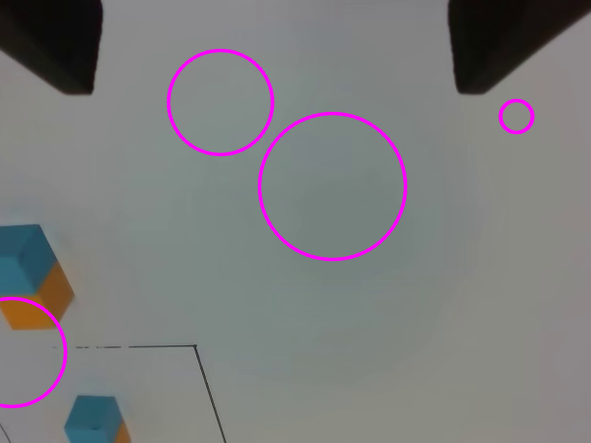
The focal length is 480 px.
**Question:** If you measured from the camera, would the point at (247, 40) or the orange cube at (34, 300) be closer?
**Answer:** The point at (247, 40).

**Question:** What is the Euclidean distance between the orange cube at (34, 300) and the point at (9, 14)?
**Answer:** 34.5 centimetres.

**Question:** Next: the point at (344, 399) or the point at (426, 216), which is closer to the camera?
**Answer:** The point at (426, 216).

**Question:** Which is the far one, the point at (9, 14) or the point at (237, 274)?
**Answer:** The point at (237, 274).

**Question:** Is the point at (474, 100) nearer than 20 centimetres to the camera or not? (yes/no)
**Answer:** No.

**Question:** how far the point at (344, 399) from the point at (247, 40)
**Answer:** 33.9 centimetres.

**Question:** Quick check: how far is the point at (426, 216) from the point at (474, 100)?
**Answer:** 8.5 centimetres.

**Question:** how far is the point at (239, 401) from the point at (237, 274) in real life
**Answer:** 16.6 centimetres.

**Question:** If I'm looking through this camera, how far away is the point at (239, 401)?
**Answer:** 47.4 centimetres.

